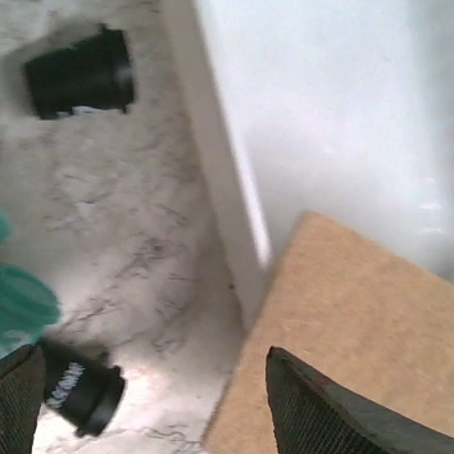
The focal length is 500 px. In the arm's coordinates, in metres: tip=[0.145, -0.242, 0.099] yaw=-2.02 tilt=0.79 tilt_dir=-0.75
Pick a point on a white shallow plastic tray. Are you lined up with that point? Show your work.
White shallow plastic tray: at (399, 110)
Where the gripper would land, going straight down: (88, 307)
Offset right in the picture ≈ 0.169 m
Offset up in the picture ≈ 0.100 m
Picture right, in the arm's axes = (cos(yaw), sin(yaw)) = (cos(-2.02), sin(-2.02)) = (-0.434, -0.901)
Picture up, in the arm's axes = (-sin(yaw), cos(yaw)) = (0.901, -0.434)
Move = offset right × picture right + offset up × picture up = 0.169 × (-0.434, -0.901) + 0.100 × (0.901, -0.434) = (0.017, -0.196) m
Target = tip + move = (0.145, -0.242) + (0.017, -0.196) = (0.162, -0.438) m
Length of the move = √(0.017² + (-0.196)²) = 0.197 m
Lined up (within 0.02 m)? 0.197 ≥ 0.02, so no
